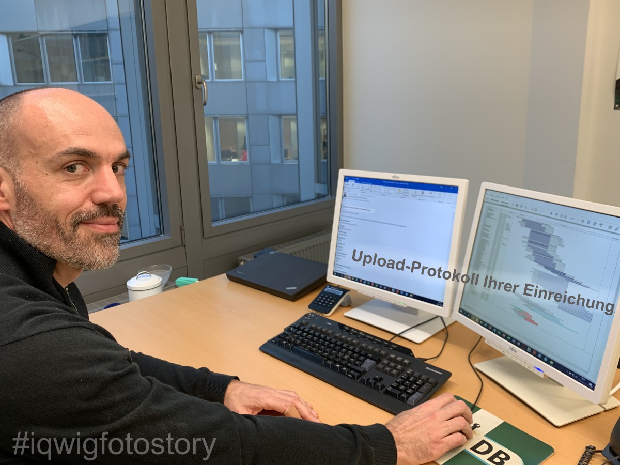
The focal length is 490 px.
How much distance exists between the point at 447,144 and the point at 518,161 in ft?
1.27

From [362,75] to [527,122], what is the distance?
1.07 m

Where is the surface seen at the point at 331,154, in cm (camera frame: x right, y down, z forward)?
(14, -50, 316)

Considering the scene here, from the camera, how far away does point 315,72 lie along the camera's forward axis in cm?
301

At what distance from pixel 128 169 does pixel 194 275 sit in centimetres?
60

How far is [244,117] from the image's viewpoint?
2.65 metres

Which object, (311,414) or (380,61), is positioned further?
(380,61)

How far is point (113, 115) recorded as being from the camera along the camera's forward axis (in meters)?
2.13

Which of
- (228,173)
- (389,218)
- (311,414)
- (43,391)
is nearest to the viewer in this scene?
(43,391)

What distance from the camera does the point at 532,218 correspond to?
1.10 meters

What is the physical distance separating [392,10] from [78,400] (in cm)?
258

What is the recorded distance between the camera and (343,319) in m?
1.53

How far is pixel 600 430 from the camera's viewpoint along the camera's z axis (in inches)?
38.5

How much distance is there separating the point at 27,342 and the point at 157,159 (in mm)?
1644

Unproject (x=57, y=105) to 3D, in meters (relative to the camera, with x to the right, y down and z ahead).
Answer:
(-0.49, -0.25, 0.95)

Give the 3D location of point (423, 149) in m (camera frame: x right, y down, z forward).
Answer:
(0.63, -0.46, 2.68)

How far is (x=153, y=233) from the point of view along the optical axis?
91.9 inches

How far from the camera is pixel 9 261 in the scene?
2.81 feet

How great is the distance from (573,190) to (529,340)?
1.25 meters

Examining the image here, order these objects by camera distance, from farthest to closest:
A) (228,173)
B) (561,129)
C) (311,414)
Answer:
(228,173) → (561,129) → (311,414)

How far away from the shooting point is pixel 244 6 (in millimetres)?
2574

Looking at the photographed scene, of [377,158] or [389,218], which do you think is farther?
[377,158]

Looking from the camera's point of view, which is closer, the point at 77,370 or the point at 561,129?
the point at 77,370
